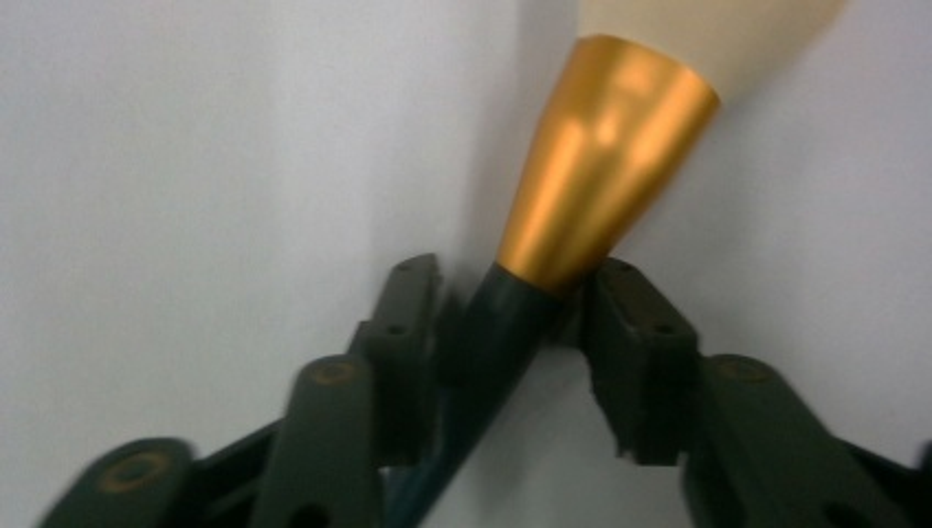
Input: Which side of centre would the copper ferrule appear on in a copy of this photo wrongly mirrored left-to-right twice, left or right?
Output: Right
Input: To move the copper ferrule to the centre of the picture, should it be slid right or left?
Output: Left
